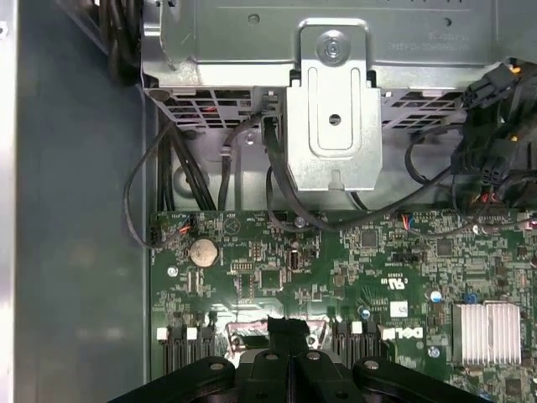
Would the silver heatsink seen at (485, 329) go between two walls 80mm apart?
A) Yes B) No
A

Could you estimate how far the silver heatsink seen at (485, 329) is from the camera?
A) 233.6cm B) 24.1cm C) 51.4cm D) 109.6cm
B

